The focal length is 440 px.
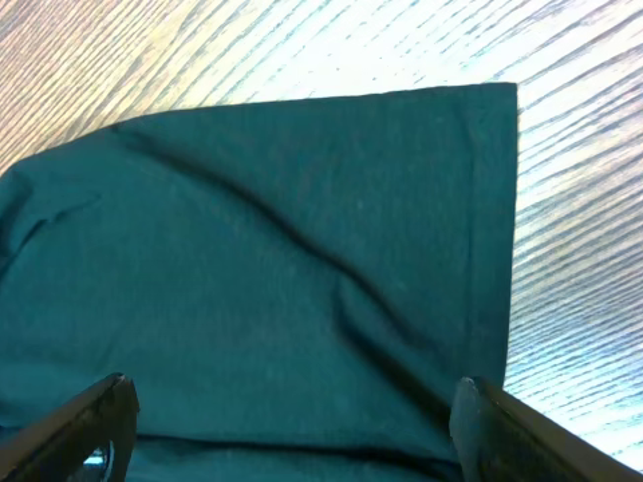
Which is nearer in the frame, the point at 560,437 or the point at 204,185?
the point at 560,437

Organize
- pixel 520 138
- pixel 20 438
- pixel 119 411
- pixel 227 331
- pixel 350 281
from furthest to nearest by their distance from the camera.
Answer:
pixel 227 331, pixel 350 281, pixel 520 138, pixel 119 411, pixel 20 438

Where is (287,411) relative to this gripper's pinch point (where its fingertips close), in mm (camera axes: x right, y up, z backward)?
(-13, -60, -146)

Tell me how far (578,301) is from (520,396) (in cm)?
5.2

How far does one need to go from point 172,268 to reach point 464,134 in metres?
0.176

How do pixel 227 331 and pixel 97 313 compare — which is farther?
pixel 97 313

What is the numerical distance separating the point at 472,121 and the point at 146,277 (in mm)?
201

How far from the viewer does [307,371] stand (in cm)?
23.4

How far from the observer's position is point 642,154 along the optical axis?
18.7 centimetres

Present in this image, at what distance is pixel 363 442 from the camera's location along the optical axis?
23.0 centimetres

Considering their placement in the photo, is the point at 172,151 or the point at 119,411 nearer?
the point at 119,411

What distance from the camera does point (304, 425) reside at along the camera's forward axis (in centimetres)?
23.8

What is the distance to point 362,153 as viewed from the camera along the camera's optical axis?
220 millimetres

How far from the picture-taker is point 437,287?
0.215m

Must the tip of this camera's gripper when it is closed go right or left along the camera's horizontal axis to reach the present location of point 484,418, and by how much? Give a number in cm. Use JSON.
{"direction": "right", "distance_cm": 3.6}

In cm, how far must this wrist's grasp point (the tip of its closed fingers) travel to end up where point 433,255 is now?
13.7

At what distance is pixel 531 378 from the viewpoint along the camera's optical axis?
208 mm

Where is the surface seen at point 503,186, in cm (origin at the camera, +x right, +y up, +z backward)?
(8.2, 2.5, -20.3)

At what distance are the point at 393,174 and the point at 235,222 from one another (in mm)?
88

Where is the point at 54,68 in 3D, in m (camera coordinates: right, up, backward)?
(-0.177, 0.114, -0.275)

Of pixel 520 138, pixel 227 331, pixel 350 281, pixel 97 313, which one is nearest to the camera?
pixel 520 138

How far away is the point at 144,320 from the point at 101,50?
172 mm

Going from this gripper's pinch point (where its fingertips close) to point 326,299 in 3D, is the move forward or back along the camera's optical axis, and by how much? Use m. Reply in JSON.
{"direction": "forward", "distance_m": 0.132}

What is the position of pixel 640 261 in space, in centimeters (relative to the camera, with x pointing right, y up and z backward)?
(13.5, -0.9, -19.1)

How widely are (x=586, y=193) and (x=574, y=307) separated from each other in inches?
1.99

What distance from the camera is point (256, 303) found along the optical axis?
0.240 m

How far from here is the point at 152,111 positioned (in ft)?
0.838
